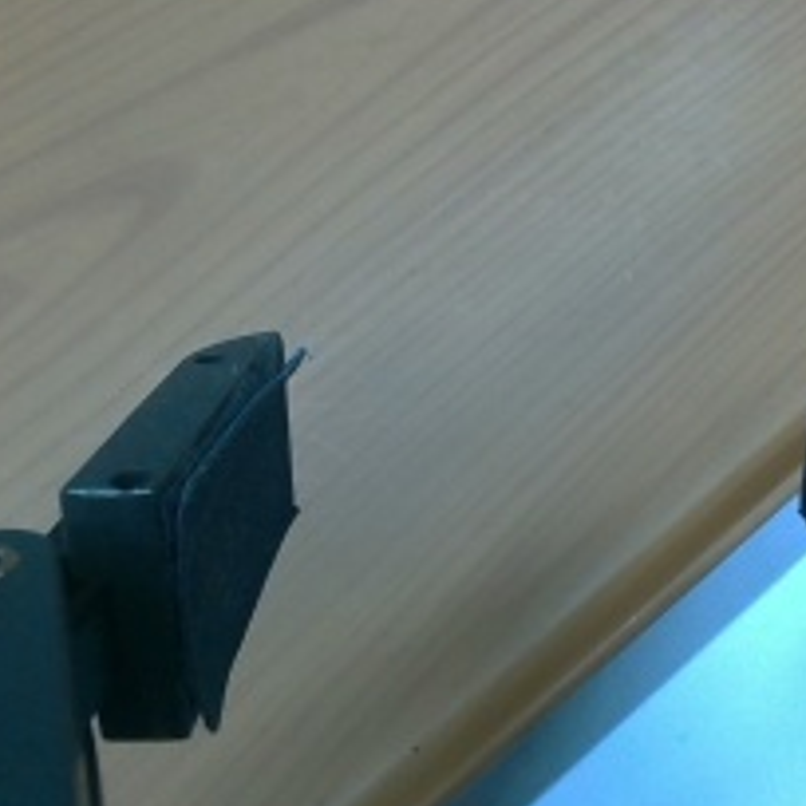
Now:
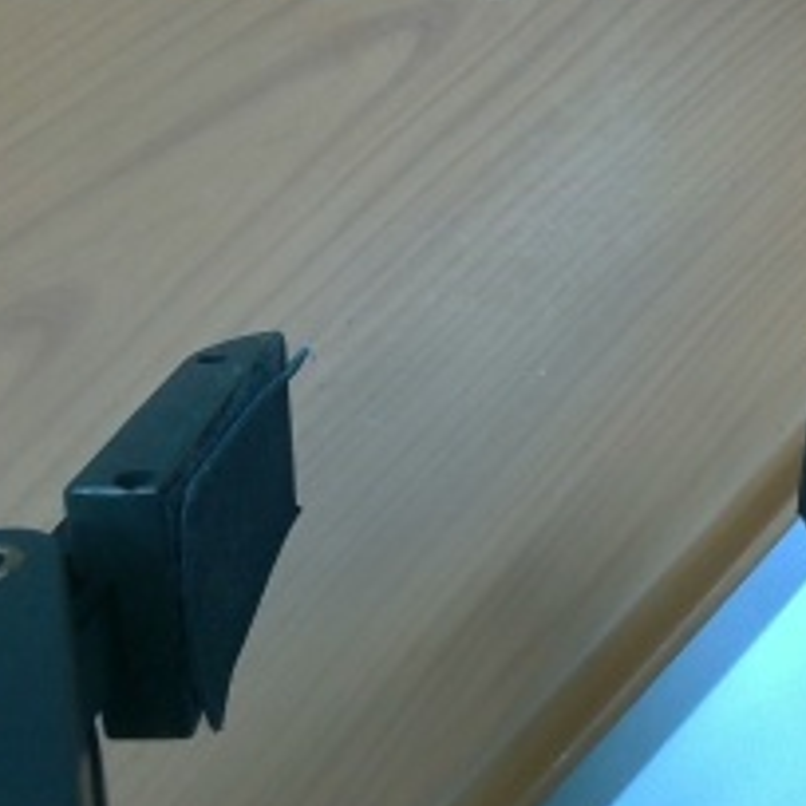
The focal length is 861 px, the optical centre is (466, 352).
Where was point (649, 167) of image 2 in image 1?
[745, 95]
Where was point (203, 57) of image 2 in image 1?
out of view
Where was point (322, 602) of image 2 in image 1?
[399, 469]
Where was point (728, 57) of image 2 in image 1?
out of view
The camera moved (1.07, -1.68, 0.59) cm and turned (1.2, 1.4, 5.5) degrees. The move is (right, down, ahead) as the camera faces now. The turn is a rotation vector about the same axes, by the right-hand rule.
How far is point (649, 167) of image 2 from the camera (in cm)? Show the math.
Same point in image 1: (745, 95)
Lens distortion: small
Without the rotation = (745, 95) rotated by (-1.2, -1.4, -5.5) degrees = (696, 92)
Shift in y = 92 − 167 = -75 px
Pixels from centre = 92 − 352 = -260 px
Depth = (focal length × move down − pixels from centre × move ahead) ÷ shift = (861 × (-1.68) − (-260) × 0.59) ÷ (-75) = (-1446.48 − (-153.4)) ÷ (-75) = -1293.08 ÷ (-75) = 17.2 cm
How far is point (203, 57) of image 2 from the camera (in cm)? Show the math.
Same point in image 1: out of view, so can't triangulate
Estimated depth ≈ 19.1 cm
